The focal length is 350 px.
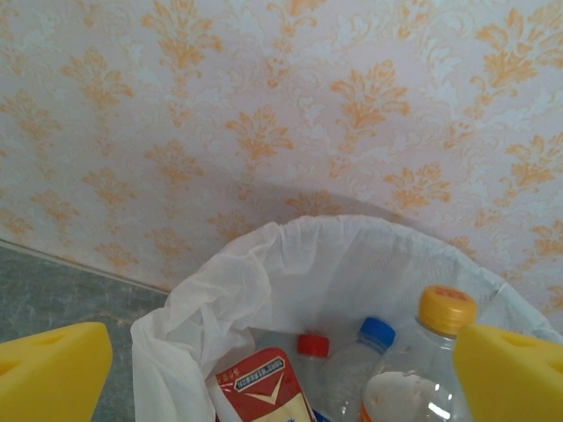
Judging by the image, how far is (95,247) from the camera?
452 millimetres

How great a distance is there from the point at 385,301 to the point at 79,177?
334 millimetres

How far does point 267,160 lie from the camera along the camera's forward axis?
308 mm

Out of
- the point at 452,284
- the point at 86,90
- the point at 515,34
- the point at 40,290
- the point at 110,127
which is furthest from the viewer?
the point at 40,290

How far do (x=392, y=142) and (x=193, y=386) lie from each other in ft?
0.724

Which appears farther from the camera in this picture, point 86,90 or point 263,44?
point 86,90

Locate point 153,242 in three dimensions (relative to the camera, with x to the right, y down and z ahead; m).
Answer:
(-0.151, 0.037, 0.422)

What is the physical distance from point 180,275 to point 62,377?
0.397m

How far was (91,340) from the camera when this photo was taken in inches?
3.36

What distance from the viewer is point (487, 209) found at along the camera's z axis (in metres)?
0.300

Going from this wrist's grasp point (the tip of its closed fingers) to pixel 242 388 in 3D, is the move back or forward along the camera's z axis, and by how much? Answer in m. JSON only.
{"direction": "forward", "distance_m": 0.120}

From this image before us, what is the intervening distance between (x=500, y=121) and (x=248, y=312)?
221mm

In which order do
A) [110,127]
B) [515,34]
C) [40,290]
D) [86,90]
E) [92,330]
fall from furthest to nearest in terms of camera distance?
[40,290]
[110,127]
[86,90]
[515,34]
[92,330]

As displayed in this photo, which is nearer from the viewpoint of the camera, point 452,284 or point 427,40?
point 427,40

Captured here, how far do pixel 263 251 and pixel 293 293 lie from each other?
69 millimetres

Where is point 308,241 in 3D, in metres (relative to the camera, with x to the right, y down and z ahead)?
(0.021, 0.020, 0.238)

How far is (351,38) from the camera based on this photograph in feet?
0.745

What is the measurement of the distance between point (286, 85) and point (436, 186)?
0.502 feet

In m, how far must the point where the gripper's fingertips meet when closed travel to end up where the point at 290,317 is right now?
0.219

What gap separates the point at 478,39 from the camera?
214 millimetres

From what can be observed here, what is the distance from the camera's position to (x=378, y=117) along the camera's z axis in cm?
26.1

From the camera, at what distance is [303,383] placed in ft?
1.066

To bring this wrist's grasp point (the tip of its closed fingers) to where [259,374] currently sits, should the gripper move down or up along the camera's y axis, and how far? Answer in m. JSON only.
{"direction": "down", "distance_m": 0.071}

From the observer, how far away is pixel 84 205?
15.69 inches

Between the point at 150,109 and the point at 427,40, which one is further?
the point at 150,109

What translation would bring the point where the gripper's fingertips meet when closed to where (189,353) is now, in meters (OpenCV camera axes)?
(-0.042, 0.031, 0.066)

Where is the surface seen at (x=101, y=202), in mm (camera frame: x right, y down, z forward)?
(-199, -10, 390)
